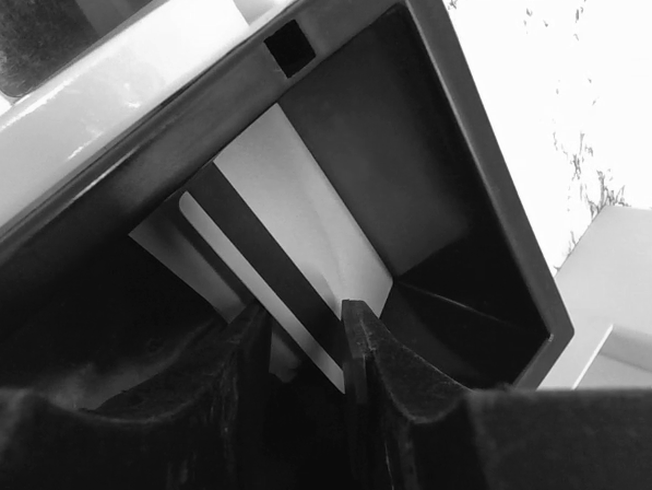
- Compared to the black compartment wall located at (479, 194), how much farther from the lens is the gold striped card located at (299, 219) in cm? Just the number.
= 4.8
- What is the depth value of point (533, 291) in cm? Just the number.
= 12.7
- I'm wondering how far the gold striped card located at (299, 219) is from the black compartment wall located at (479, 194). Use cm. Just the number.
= 6.6
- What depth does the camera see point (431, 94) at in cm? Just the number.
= 9.9
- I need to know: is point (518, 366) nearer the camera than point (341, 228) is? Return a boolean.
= True
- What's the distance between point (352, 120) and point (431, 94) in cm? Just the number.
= 3.2
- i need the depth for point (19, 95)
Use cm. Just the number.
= 12.2
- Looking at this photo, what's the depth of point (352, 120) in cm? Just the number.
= 12.7
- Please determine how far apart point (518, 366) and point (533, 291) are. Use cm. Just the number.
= 2.3
